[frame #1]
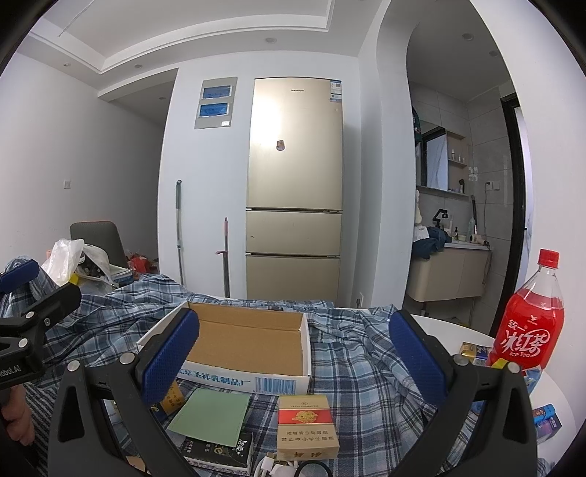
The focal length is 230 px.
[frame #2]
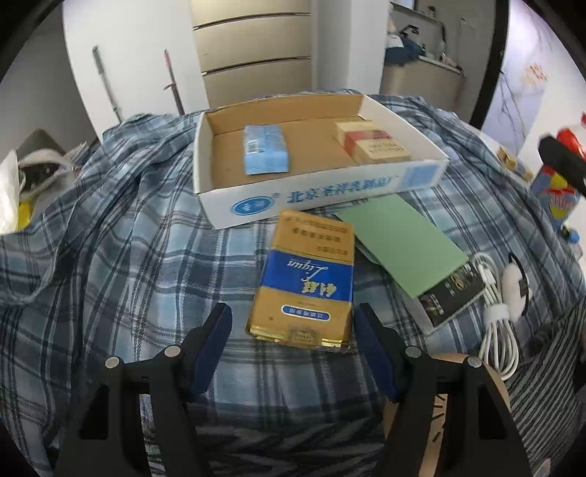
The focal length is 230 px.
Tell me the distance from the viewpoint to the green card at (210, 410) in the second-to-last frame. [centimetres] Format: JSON {"estimate_cm": 18.0}
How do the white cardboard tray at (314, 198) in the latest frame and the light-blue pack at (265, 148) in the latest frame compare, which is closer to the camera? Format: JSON {"estimate": "white cardboard tray"}
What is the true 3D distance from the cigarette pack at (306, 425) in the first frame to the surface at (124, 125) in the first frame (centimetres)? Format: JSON {"estimate_cm": 369.5}
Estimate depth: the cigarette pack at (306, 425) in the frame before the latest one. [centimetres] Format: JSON {"estimate_cm": 16.0}
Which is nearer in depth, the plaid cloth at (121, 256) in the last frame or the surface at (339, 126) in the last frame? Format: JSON {"estimate": "plaid cloth at (121, 256) in the last frame"}
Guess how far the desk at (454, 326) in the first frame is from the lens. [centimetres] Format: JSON {"estimate_cm": 39.0}
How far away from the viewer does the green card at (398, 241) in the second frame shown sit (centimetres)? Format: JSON {"estimate_cm": 15.0}
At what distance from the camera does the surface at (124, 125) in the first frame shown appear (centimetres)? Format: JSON {"estimate_cm": 227.4}
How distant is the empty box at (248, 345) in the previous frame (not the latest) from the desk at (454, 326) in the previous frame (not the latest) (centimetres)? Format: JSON {"estimate_cm": 44.9}
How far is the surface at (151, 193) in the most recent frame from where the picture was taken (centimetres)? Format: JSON {"estimate_cm": 19.9}
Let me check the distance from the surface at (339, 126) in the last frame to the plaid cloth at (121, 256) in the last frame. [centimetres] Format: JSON {"estimate_cm": 27.5}
